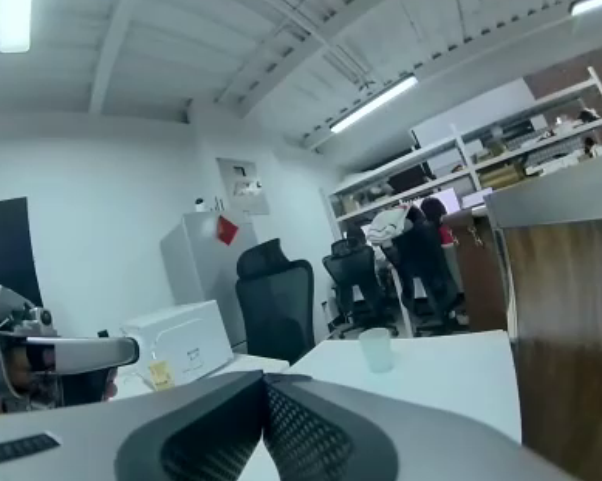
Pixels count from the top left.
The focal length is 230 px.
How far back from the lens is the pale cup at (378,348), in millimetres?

532 millimetres

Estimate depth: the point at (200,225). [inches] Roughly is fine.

52 inches

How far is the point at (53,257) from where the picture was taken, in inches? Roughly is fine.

40 inches

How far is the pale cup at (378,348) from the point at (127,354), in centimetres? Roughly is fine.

53 centimetres

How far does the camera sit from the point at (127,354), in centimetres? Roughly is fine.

16 centimetres

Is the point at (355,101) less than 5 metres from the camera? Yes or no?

yes

